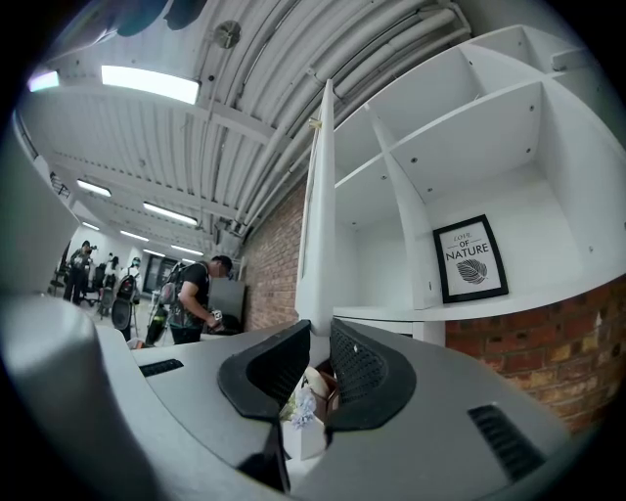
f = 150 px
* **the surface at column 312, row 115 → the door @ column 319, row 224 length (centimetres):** 124.0
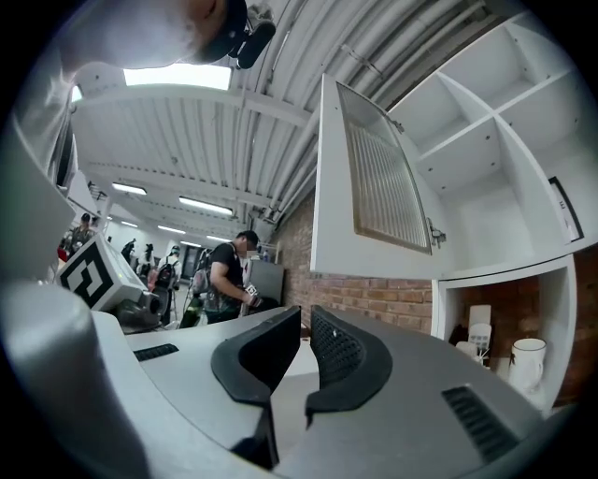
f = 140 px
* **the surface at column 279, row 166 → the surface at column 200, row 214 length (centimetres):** 309.4
